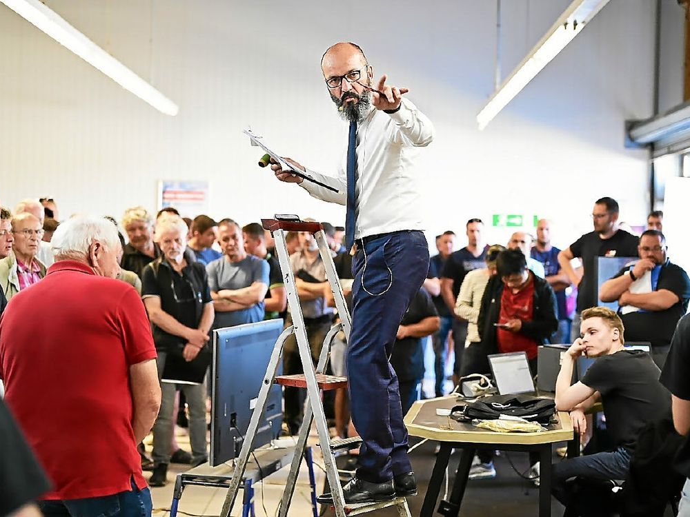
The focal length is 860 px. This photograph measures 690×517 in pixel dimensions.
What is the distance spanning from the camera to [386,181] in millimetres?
3007

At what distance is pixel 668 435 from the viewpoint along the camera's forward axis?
11.4 feet

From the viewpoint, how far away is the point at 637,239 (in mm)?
6874

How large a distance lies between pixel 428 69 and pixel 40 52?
5.36 metres

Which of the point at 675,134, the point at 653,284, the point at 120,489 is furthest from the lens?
the point at 675,134

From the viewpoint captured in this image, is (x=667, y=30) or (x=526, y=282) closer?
(x=526, y=282)

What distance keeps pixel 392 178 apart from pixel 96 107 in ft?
31.6

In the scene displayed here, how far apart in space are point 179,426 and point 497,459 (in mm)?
2871

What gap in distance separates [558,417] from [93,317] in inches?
91.4

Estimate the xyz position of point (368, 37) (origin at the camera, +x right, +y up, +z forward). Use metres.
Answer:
(0.31, 3.01, 11.70)

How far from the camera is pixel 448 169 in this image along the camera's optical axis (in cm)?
1145

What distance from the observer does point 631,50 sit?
454 inches

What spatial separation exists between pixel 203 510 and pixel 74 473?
2643 millimetres

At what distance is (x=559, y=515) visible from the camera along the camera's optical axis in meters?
4.85

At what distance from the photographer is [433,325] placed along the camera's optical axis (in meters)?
5.96

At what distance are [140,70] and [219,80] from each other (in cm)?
113

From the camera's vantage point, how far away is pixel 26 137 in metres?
11.7

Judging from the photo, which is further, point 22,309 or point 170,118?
point 170,118

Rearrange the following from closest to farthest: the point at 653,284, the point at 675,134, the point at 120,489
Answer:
1. the point at 120,489
2. the point at 653,284
3. the point at 675,134

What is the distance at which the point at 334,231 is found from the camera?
9.02 metres

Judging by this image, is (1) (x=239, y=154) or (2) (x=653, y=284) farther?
(1) (x=239, y=154)

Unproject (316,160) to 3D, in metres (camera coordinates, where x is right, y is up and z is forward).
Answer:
(-0.38, 1.31, 11.50)

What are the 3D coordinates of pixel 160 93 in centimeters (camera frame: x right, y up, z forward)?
(-223, 200, 1036)
